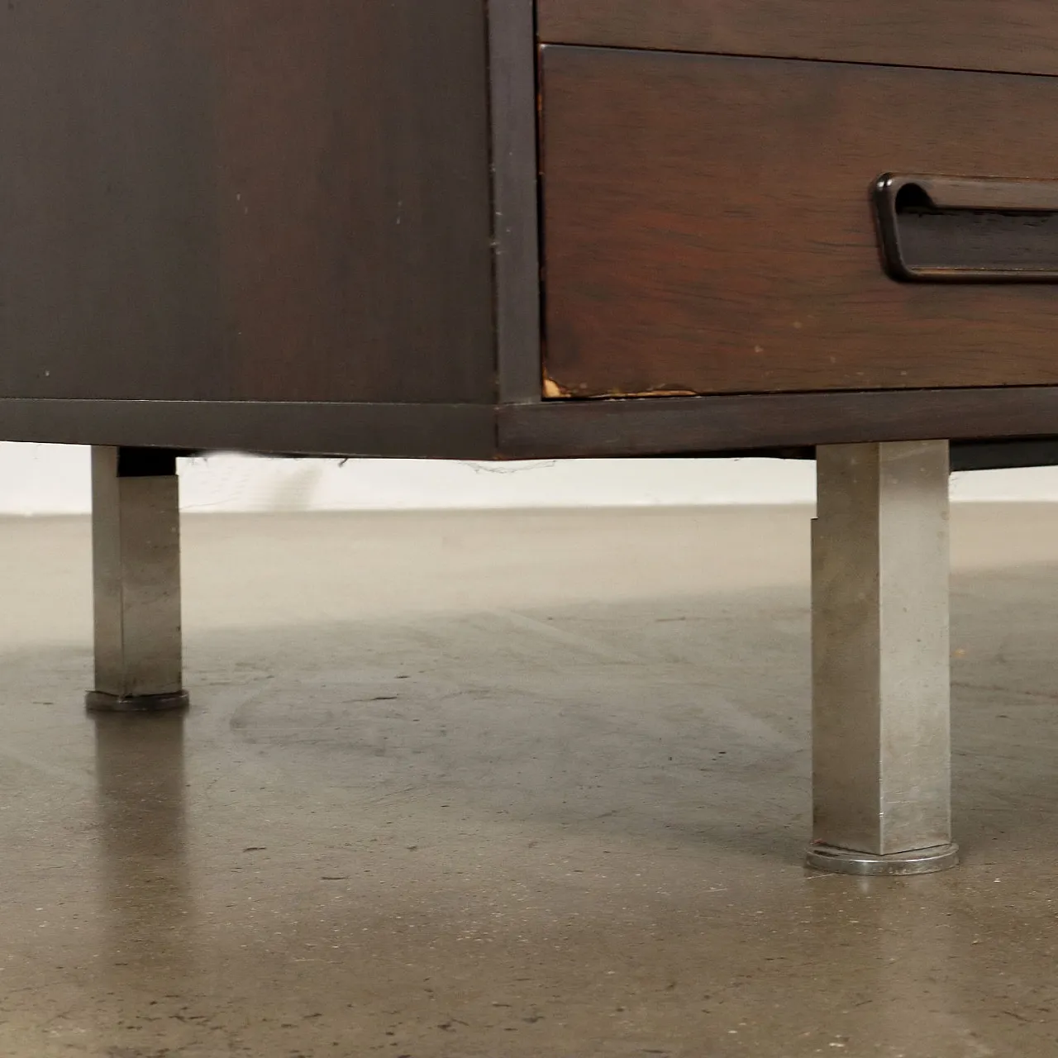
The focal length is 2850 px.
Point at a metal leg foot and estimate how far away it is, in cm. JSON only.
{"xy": [880, 660], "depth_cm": 95.2}
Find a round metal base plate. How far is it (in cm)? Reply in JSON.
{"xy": [883, 862], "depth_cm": 96.7}
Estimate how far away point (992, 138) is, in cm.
93.4
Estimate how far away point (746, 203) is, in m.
0.884
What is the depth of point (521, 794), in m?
1.108
